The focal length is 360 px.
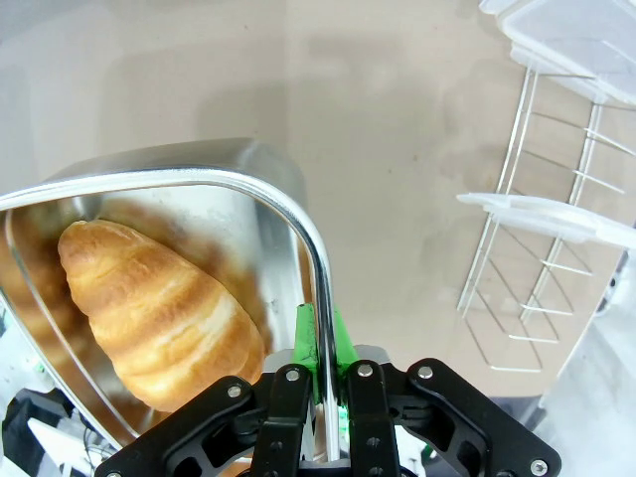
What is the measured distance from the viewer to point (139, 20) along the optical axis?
0.896 feet

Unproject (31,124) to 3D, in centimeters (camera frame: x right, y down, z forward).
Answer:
(-34.4, -14.7, 32.0)

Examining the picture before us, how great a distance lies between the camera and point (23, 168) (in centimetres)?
34.4

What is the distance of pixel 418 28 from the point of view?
0.268 metres

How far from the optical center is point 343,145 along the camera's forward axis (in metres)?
0.320

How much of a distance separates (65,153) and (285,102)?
0.263 meters

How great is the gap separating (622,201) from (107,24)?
1.944ft

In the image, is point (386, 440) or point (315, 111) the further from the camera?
point (315, 111)

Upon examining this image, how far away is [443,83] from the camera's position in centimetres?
28.8

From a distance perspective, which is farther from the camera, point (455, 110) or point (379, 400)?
point (455, 110)

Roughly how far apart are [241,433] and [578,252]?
16.18 inches

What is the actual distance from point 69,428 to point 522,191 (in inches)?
45.49

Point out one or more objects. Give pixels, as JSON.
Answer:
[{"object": "golden croissant", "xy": [160, 309]}, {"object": "wire rack", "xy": [537, 279]}]

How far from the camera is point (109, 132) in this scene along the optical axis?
1.063ft

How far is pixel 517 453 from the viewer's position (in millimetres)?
67

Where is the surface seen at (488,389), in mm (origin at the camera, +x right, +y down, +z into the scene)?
(237, 197, 441)

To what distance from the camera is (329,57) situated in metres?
0.286

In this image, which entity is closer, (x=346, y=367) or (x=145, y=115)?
(x=346, y=367)
